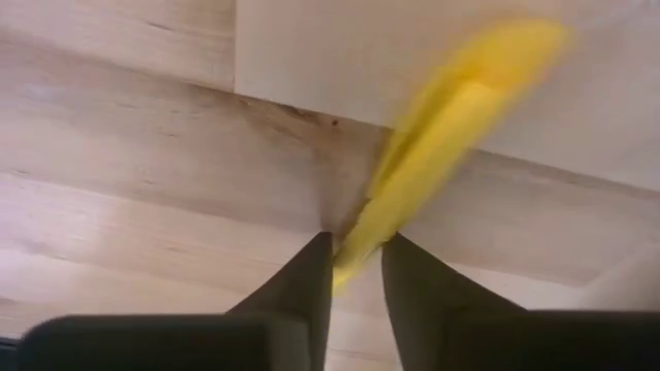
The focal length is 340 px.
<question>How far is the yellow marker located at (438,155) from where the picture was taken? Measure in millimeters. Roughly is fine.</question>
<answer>Around 82 mm</answer>
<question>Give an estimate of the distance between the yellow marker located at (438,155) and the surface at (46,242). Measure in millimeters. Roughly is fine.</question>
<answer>Around 150 mm</answer>
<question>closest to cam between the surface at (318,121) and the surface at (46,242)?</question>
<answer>The surface at (318,121)</answer>
